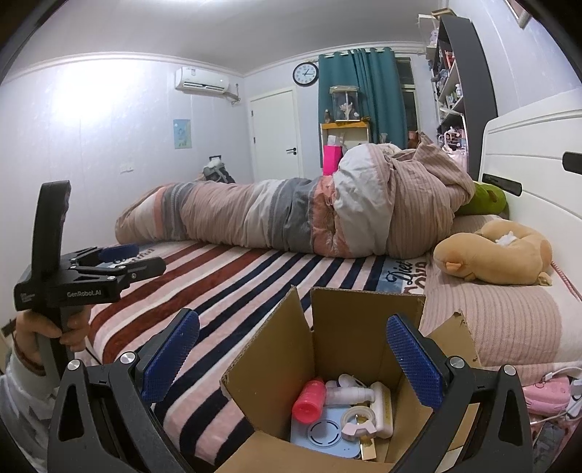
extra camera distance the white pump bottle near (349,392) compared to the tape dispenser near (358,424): 4.0cm
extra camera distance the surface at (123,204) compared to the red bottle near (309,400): 167.7cm
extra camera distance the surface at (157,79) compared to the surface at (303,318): 152.3cm
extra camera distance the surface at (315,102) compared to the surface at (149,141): 74.1cm
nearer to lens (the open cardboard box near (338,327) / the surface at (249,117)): the open cardboard box near (338,327)
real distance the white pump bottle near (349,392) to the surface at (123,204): 256.5cm
